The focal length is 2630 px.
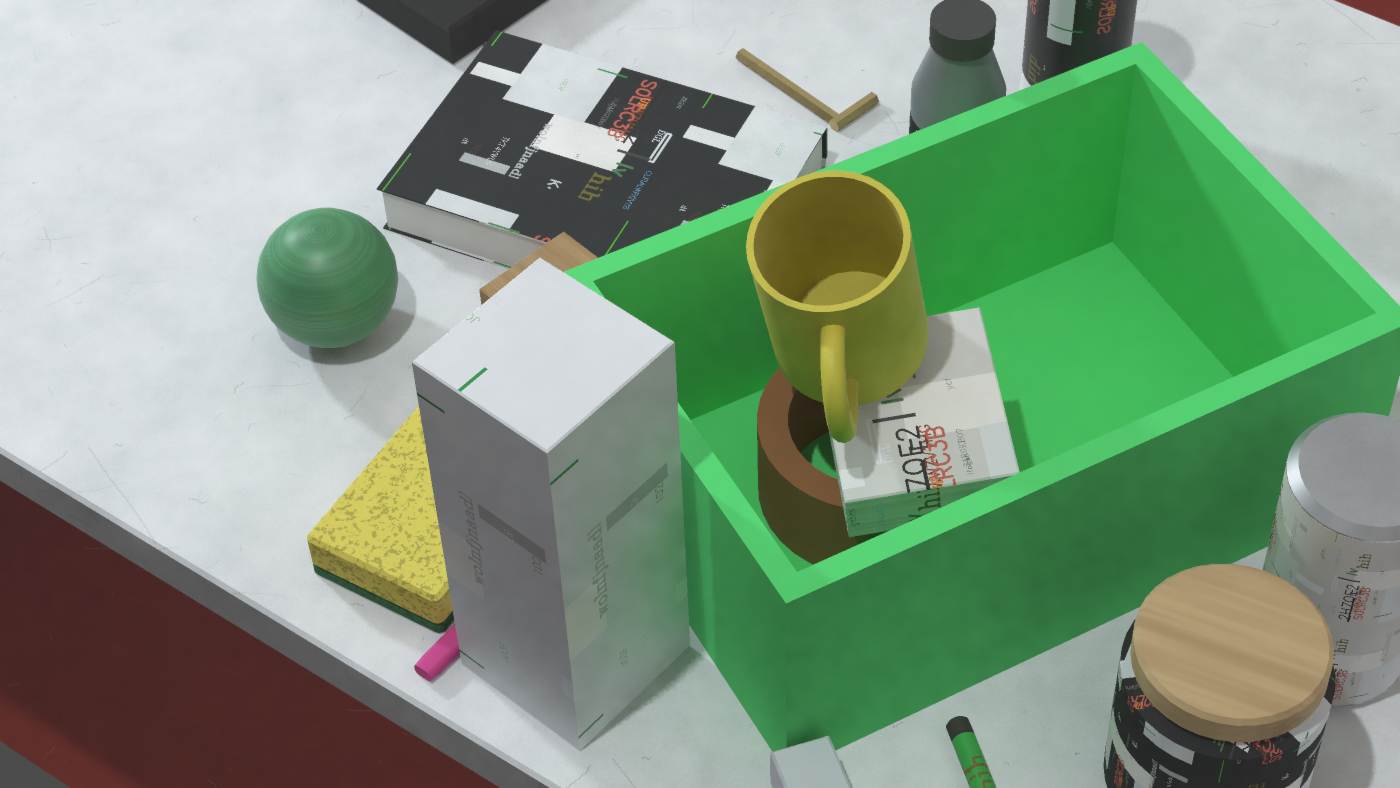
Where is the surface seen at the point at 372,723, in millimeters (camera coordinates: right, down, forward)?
(-229, 231, 1844)

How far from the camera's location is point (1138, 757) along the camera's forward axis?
103.9cm

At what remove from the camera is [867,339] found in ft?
3.542

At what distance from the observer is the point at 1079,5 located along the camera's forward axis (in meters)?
1.263

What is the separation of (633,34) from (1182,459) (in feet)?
1.498

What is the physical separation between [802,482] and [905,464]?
0.054 meters

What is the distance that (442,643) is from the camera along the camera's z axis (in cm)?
114.1

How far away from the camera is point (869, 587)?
103.3 cm

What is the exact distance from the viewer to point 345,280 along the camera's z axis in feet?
4.002

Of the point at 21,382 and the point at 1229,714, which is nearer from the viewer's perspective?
the point at 1229,714

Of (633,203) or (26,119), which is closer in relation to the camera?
(633,203)

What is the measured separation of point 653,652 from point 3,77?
52.8 centimetres

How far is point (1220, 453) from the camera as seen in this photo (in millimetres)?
1095

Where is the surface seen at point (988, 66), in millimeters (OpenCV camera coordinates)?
(132, -150, 1209)

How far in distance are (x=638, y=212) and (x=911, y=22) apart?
8.72 inches

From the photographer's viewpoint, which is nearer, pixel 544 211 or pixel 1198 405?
pixel 1198 405

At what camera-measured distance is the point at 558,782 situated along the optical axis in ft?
3.617
